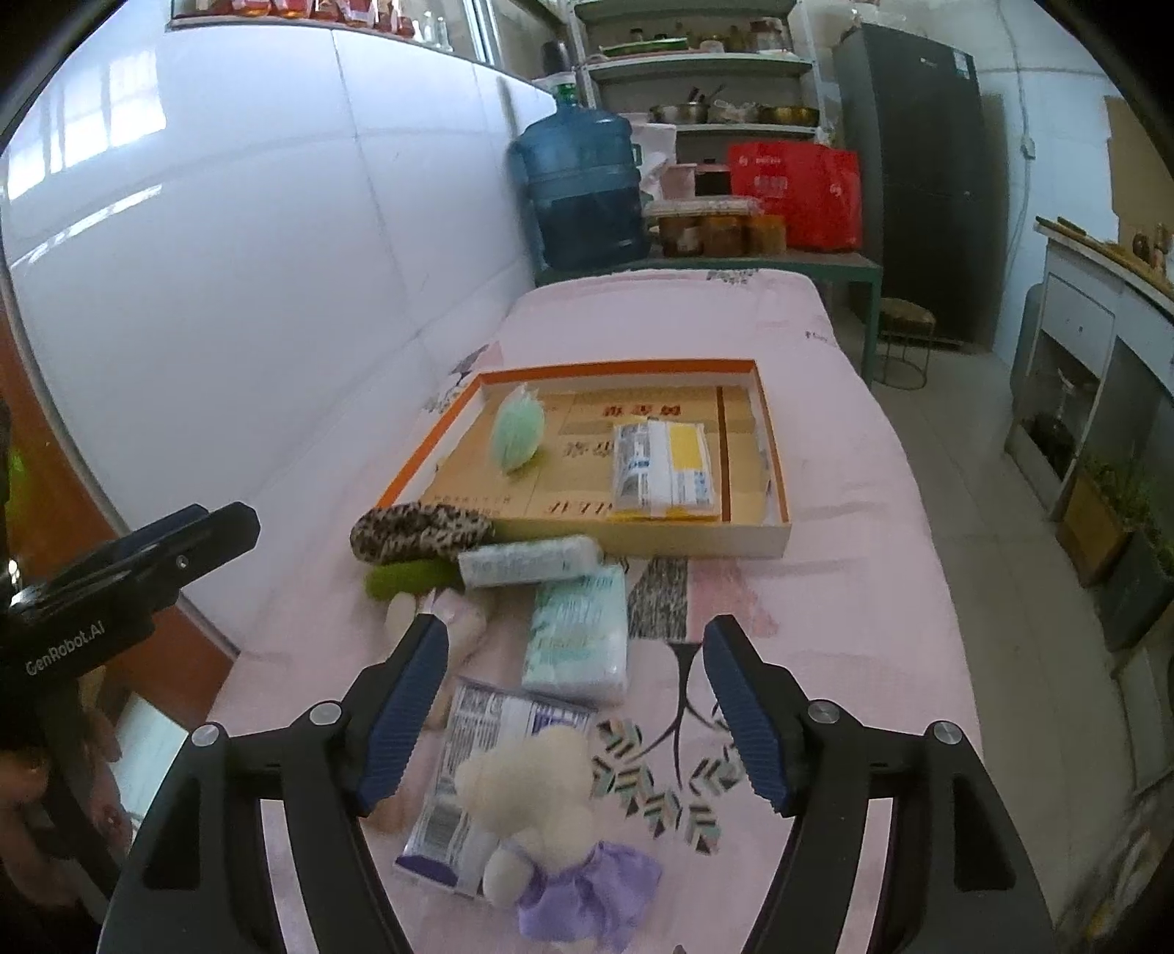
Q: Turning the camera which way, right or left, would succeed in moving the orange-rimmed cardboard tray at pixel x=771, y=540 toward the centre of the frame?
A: right
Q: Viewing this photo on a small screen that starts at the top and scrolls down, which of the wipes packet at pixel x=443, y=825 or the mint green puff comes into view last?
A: the wipes packet
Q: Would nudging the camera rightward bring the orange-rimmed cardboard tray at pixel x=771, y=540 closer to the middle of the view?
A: yes
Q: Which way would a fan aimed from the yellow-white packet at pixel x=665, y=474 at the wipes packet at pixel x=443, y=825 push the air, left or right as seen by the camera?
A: left
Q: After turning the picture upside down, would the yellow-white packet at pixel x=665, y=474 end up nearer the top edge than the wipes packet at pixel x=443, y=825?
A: no
